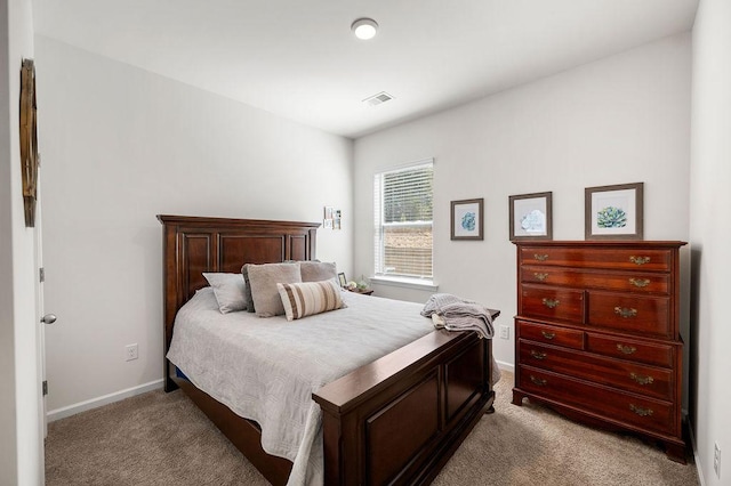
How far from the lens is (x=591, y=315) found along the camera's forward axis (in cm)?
220

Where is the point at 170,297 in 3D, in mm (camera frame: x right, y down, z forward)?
(-1594, 444, 2697)

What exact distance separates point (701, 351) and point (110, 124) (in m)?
4.19

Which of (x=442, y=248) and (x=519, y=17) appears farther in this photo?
(x=442, y=248)

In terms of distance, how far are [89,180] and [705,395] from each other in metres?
4.11

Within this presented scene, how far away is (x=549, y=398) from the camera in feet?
7.64

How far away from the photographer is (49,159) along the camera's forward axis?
7.49 ft

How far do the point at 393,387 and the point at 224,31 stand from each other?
245cm

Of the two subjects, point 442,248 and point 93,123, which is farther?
point 442,248

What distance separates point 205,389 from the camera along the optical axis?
6.87 ft

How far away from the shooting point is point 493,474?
177cm

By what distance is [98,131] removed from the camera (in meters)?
2.49

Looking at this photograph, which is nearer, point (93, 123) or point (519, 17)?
point (519, 17)

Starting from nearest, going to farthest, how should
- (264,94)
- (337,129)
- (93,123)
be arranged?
(93,123) < (264,94) < (337,129)

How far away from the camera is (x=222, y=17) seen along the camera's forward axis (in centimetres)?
208

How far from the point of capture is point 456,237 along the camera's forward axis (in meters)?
3.49

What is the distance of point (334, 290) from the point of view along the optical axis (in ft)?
8.67

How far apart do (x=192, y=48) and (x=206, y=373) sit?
7.54ft

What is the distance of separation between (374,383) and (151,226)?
243cm

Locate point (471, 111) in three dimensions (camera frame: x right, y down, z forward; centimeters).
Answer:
(107, -134, 335)

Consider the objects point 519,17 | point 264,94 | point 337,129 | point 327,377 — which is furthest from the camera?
point 337,129

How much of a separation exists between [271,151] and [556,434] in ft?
11.6

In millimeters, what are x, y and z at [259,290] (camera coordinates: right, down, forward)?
(-786, 353, 2451)
